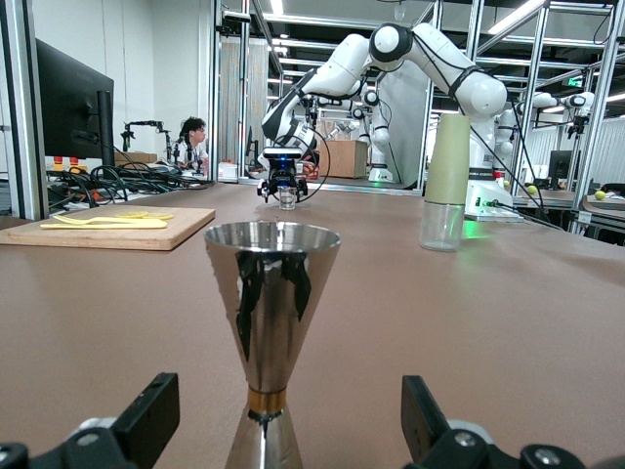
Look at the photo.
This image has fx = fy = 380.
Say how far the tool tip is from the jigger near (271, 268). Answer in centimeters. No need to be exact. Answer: roughly 7 cm
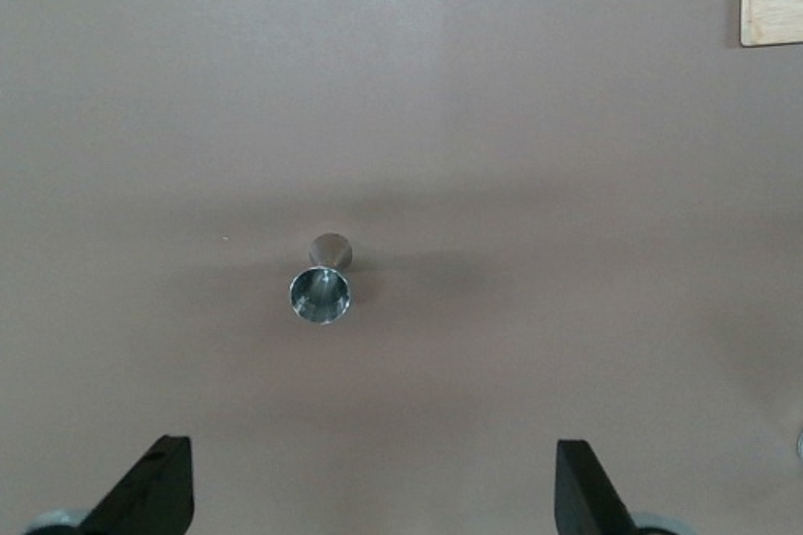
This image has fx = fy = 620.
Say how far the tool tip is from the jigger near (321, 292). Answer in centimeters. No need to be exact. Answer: roughly 35 cm
